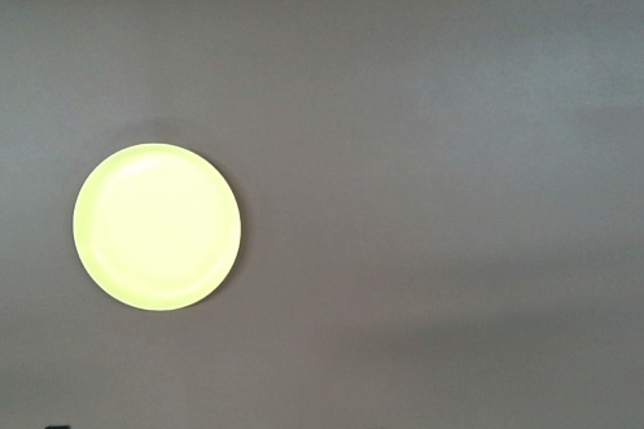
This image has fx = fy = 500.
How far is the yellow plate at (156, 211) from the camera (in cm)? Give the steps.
Actual size ~ 18.4 cm
Edge pixels: (74, 226), (240, 226)
Size in pixels = 240 - 74 = 166 px
Distance = focal length * actual size / size in pixels = 500 * 18.4 / 166 = 55.4 cm
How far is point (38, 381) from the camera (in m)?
0.60
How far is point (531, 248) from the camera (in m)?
0.57
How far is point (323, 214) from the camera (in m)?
0.57
